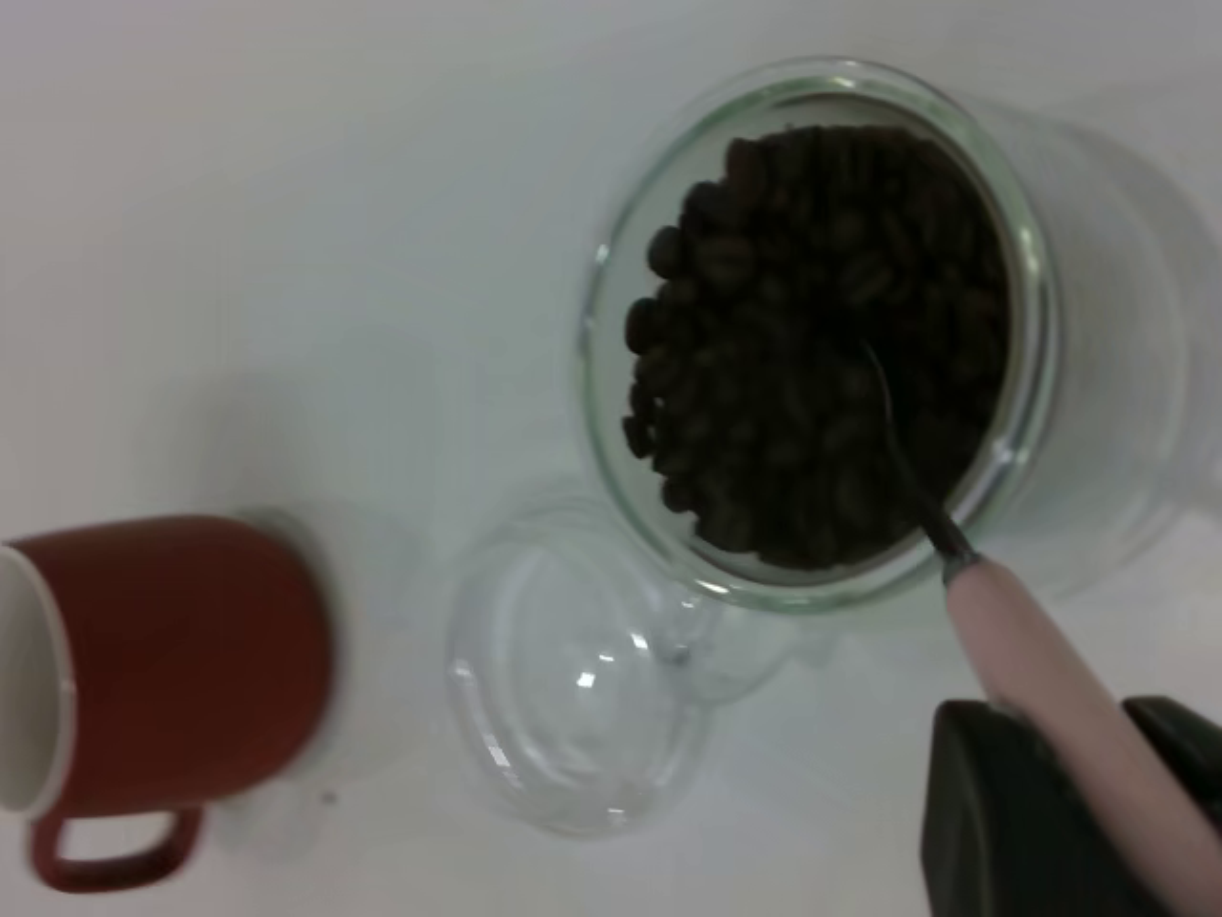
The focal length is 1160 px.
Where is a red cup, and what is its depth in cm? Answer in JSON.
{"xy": [167, 640], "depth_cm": 33.8}
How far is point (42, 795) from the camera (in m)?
0.326
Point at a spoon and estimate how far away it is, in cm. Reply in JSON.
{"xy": [1142, 816], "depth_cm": 11.3}
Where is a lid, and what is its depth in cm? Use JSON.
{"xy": [579, 730], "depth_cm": 32.1}
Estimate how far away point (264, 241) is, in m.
0.411
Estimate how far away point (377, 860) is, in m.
0.374
